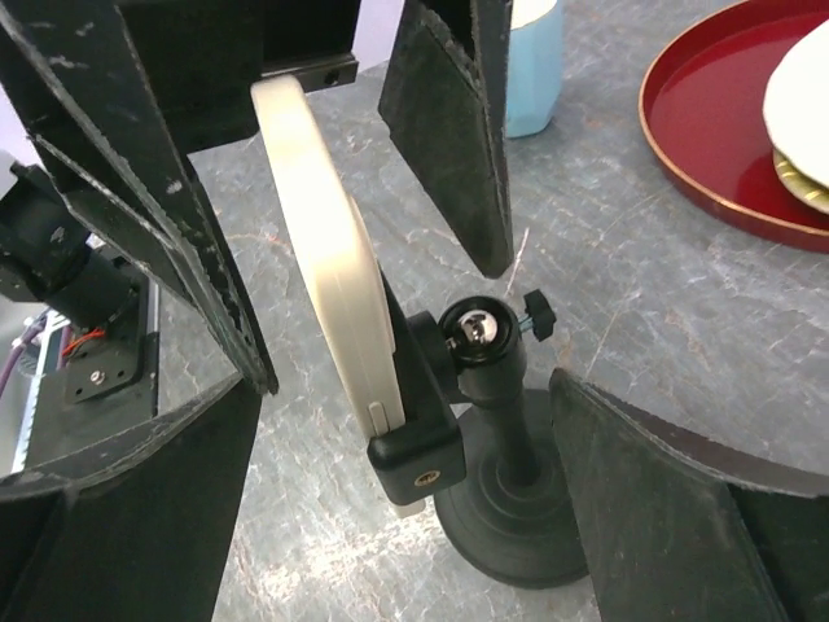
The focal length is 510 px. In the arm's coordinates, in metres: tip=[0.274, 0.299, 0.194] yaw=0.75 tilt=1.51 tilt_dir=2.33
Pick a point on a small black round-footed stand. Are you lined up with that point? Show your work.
Small black round-footed stand: at (512, 512)
Where the gripper would land if lowered vertically: (405, 382)
Offset right in the picture ≈ 0.018 m
Offset up in the picture ≈ 0.005 m (measured parallel to the ground, though from here the point appears below the landing spot)
Picture right, in the arm's axes = (cos(yaw), sin(yaw)) = (cos(0.75), sin(0.75)) = (0.732, 0.682)
Picture up, in the arm's axes = (-sin(yaw), cos(yaw)) = (-0.682, 0.732)
Move = offset right × picture right + offset up × picture up = 0.018 × (0.732, 0.682) + 0.005 × (-0.682, 0.732) = (0.010, 0.016) m
Target = tip + move = (0.274, 0.299) + (0.010, 0.016) = (0.284, 0.315) m
Distance to move = √(0.010² + 0.016²) = 0.019 m
Lined up (within 0.02 m)? 0.019 < 0.02, so yes
